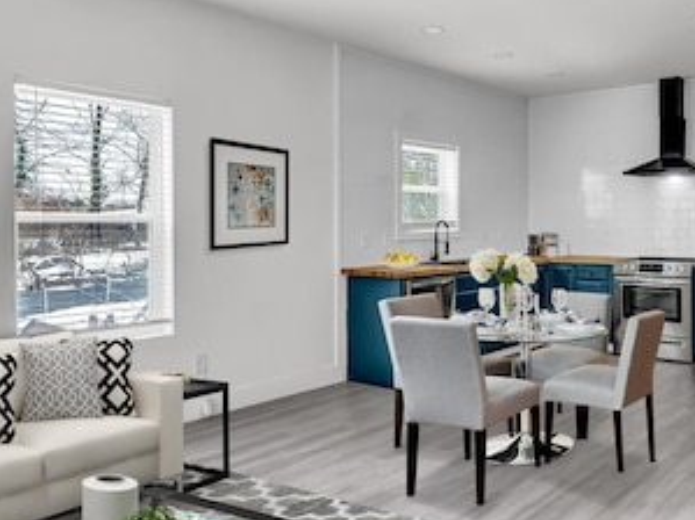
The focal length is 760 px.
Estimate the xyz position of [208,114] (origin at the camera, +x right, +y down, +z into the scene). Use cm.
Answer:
(-88, -95, 517)

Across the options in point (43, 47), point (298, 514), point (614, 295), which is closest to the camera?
point (298, 514)

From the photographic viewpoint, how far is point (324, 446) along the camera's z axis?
14.8 ft

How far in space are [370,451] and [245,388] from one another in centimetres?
138

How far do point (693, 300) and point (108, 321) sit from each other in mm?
4746

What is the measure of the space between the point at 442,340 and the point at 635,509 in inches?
45.2

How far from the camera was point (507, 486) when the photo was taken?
3695 mm

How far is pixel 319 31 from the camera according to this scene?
5712 millimetres

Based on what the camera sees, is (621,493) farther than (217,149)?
No

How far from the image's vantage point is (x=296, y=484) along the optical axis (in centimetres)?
390

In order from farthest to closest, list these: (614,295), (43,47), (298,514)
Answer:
(614,295)
(43,47)
(298,514)

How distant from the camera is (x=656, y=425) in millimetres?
4590

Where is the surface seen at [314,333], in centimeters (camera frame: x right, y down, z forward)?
(-22, 55, 598)

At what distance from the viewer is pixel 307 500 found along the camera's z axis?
12.0ft

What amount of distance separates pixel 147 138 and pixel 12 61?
35.3 inches

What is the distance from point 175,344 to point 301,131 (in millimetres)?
1823

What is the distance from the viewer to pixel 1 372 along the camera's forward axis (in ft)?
11.8

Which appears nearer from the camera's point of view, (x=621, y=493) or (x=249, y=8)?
(x=621, y=493)

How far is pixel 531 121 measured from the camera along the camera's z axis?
850cm

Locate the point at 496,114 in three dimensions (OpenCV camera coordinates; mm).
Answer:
(1593, -1555, 7956)

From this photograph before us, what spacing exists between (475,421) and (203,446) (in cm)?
178

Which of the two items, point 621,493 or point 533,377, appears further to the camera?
point 533,377

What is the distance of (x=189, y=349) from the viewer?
510cm
